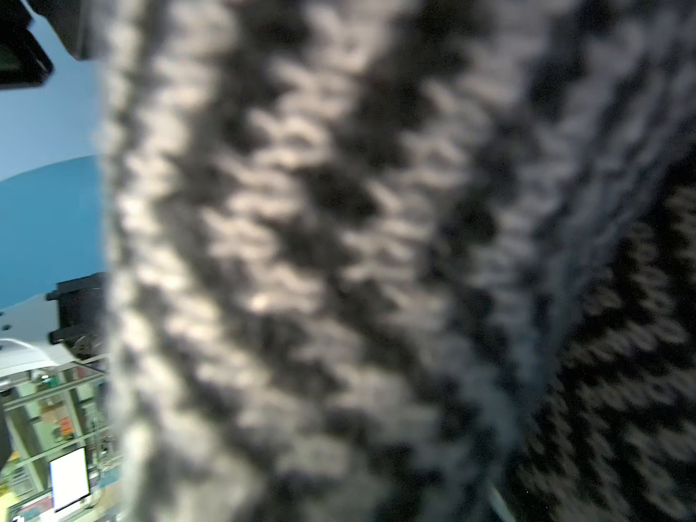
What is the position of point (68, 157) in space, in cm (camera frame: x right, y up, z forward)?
(-49.3, 17.1, 52.7)

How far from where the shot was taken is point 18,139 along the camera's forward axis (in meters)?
0.478

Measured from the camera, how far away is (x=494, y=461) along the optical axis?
5.8 cm

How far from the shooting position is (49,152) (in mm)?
508

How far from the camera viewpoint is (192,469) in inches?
1.82

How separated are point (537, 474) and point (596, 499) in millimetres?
13

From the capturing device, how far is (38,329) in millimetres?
302

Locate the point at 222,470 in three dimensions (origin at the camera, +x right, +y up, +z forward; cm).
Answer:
(-1.9, -3.0, 4.7)

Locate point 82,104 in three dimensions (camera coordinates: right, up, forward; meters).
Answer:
(-0.448, 0.246, 0.498)

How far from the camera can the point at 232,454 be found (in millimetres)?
48

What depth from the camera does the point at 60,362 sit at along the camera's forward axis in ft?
1.114

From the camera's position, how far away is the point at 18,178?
1.650ft

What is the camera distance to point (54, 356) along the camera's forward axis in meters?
0.329

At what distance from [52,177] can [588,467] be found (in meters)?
0.754
